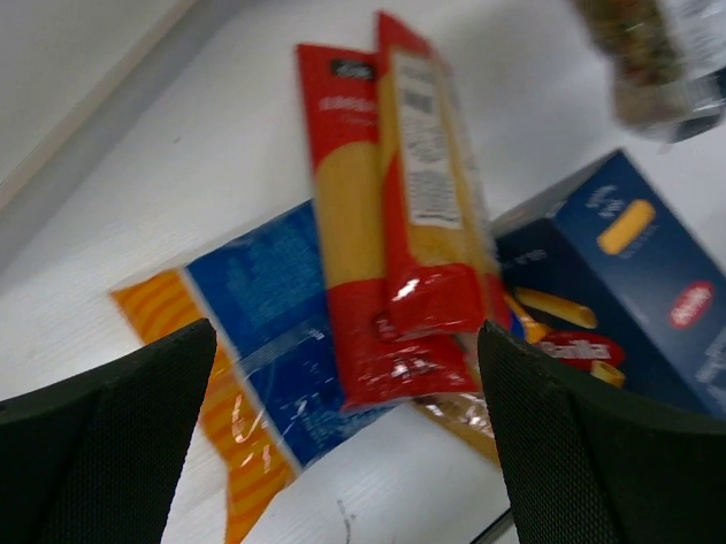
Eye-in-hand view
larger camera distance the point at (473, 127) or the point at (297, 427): The point at (473, 127)
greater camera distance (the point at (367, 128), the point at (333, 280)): The point at (367, 128)
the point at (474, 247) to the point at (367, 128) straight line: 12.4 cm
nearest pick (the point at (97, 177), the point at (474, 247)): The point at (474, 247)
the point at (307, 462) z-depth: 28.2 cm
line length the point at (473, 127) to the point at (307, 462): 32.0 cm
